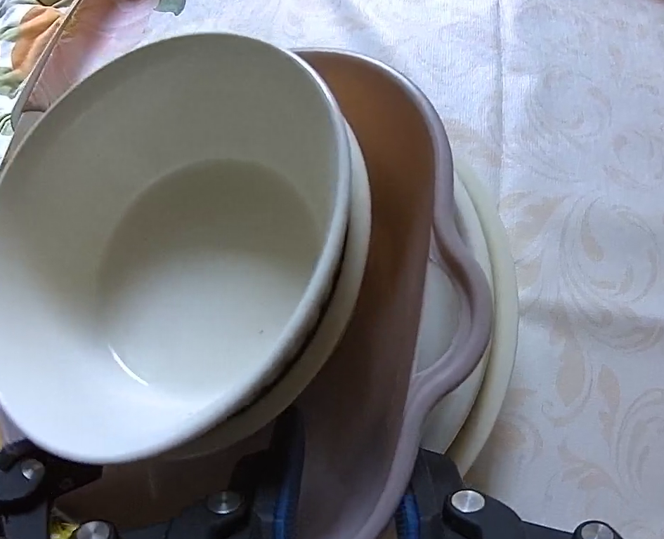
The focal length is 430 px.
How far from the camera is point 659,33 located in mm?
176

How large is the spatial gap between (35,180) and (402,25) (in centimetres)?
19.9

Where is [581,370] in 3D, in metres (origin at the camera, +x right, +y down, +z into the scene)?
(0.099, 0.038, 0.147)

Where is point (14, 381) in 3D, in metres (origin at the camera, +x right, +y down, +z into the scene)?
(-0.085, 0.027, 0.089)

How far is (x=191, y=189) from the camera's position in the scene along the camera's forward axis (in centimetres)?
14.1

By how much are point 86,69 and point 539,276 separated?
13.82 inches

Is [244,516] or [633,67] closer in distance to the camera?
[244,516]

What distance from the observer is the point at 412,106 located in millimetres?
115

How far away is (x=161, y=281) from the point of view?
0.134 m

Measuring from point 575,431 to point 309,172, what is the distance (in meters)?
0.137

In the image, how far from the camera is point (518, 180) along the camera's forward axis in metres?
0.175

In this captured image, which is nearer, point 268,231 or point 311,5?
point 268,231

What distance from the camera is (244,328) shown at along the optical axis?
0.123 metres

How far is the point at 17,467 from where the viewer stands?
0.084 metres

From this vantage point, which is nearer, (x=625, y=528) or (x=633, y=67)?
(x=625, y=528)

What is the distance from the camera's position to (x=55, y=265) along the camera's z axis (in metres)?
0.122

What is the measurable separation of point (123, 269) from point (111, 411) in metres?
0.052

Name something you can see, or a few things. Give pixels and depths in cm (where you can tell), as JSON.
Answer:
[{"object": "round plate", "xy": [498, 282]}, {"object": "round table", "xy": [656, 226], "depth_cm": 15.3}, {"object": "tablecloth", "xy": [656, 128], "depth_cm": 16.4}, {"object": "white bowl", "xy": [171, 268], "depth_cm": 13.4}, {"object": "mauve wavy-rimmed plate", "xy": [375, 324]}]
